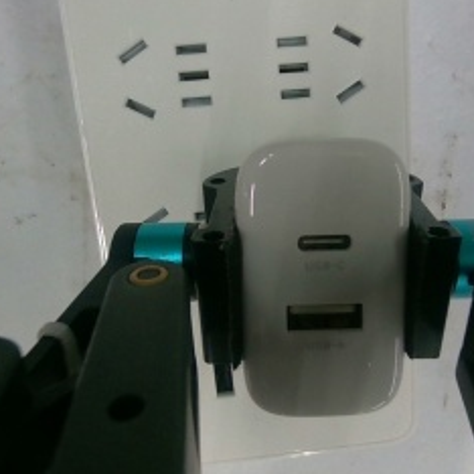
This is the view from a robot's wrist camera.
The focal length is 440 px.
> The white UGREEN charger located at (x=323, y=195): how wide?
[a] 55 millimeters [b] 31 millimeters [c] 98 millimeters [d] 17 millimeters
[b]
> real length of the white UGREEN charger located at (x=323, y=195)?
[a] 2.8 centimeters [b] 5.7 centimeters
[b]
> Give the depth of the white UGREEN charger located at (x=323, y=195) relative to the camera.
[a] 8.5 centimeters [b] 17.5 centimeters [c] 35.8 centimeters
[a]
